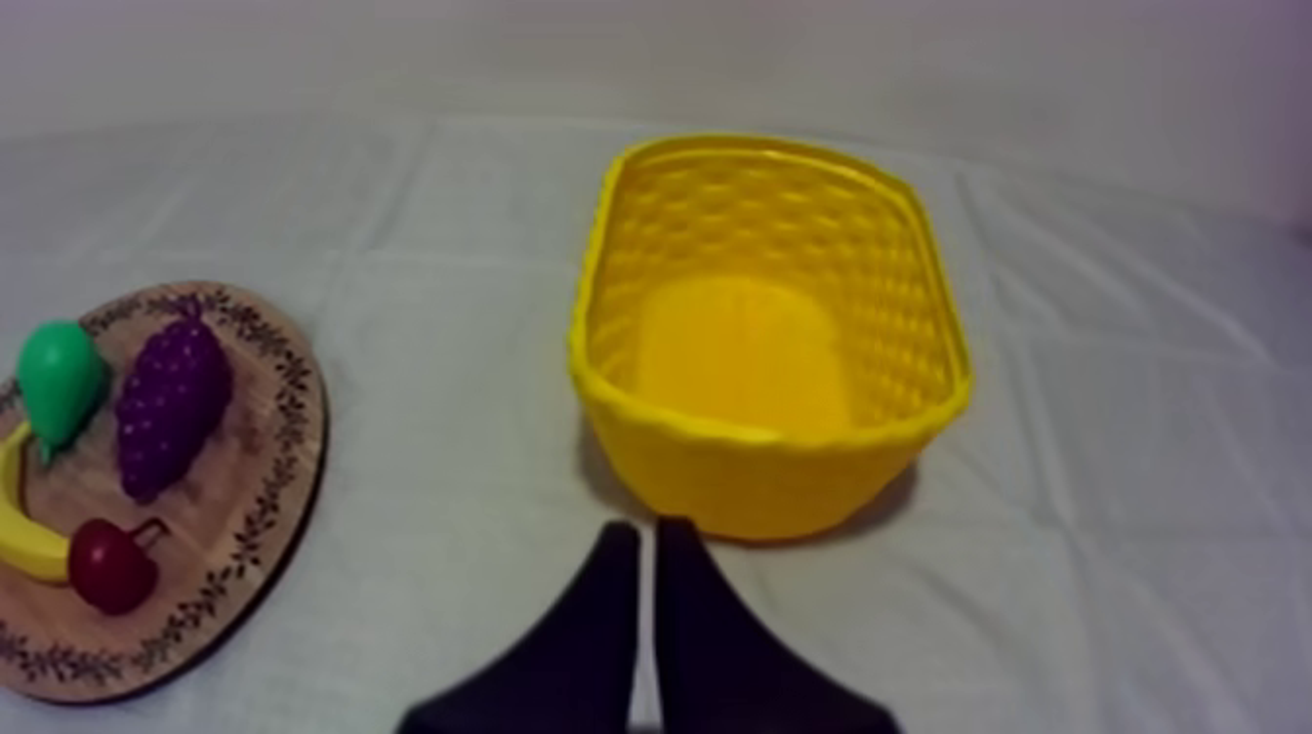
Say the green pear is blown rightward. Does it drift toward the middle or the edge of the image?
The middle
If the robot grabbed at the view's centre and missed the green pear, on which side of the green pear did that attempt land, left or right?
Right
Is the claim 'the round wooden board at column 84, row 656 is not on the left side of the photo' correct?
No
